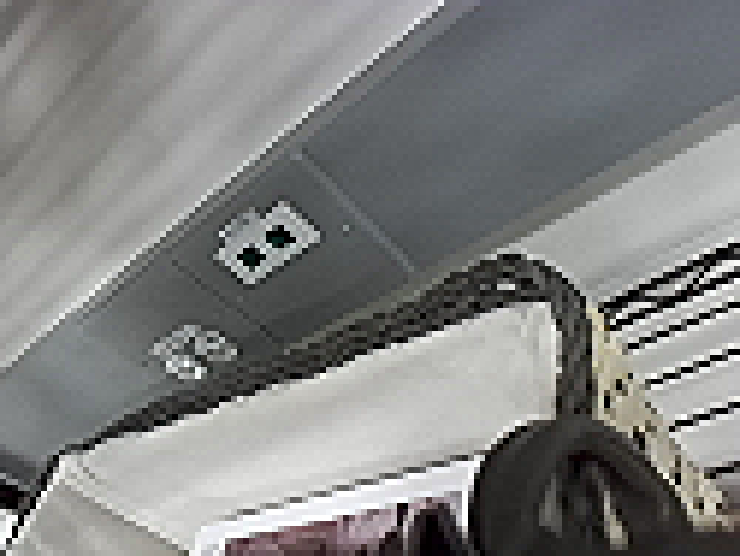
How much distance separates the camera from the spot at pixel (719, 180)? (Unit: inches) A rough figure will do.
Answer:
14 inches.
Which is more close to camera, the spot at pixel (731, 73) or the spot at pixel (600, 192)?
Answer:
The spot at pixel (731, 73).
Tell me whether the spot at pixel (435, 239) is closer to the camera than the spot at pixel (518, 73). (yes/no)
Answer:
No.
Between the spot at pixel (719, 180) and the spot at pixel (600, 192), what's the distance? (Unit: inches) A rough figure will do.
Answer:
3 inches.
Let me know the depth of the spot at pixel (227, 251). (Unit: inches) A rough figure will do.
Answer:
13 inches.
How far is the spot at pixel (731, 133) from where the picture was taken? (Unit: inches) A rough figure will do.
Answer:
13 inches.
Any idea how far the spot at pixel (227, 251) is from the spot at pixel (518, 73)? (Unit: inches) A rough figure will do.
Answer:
8 inches.
